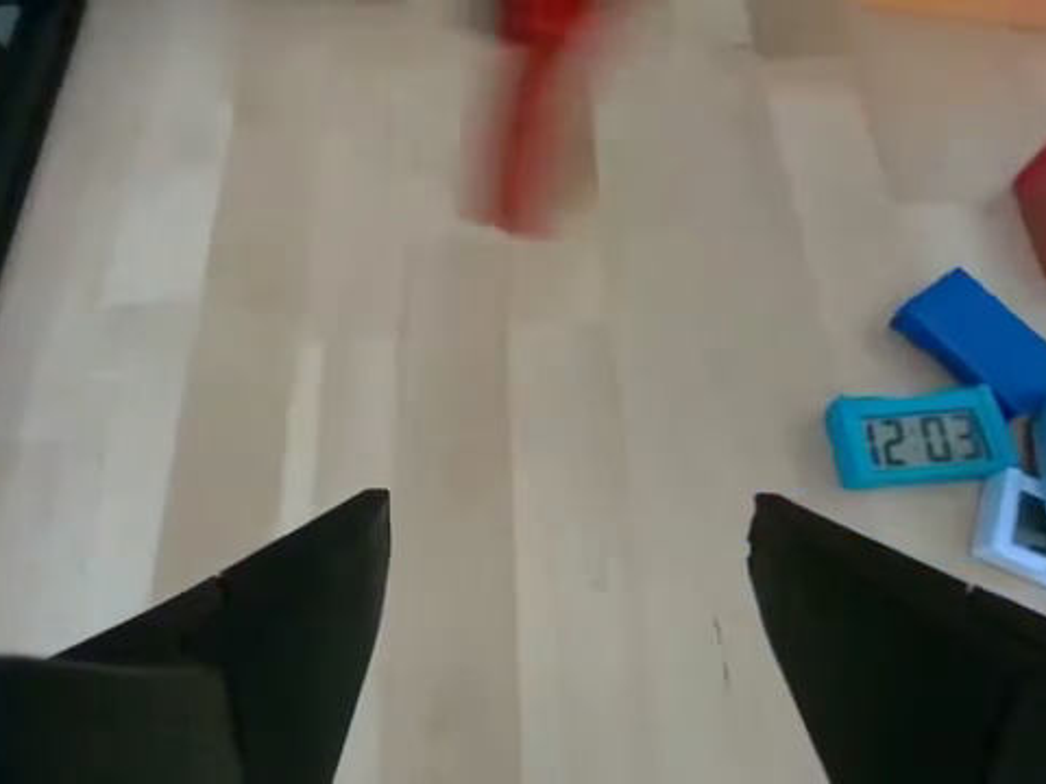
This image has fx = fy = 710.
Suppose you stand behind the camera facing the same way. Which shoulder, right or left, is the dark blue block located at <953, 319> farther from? left
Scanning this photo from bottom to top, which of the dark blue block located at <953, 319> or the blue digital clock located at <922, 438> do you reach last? the dark blue block
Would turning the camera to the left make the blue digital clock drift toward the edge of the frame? yes
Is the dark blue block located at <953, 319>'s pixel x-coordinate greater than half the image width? yes
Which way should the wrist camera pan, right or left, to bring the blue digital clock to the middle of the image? right
